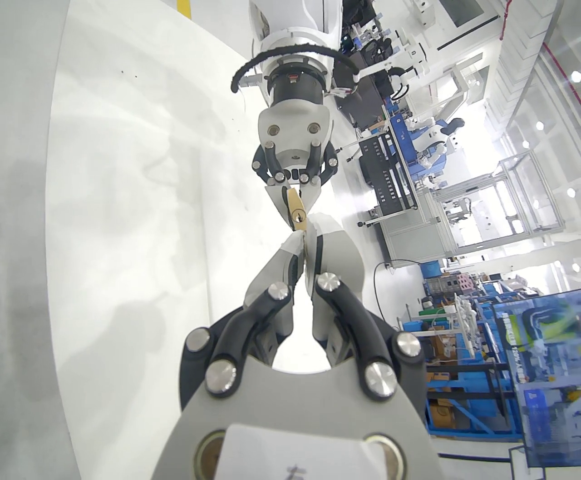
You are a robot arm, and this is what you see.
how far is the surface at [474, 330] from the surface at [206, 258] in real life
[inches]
Approx. 138.4 in.

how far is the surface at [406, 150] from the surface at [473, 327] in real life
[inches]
Approx. 92.8 in.

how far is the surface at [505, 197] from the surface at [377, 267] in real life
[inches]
Approx. 73.6 in.

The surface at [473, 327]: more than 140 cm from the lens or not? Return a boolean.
True

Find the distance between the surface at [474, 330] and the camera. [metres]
Approx. 2.558 m.

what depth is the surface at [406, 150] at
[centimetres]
Approx. 251.0 cm.

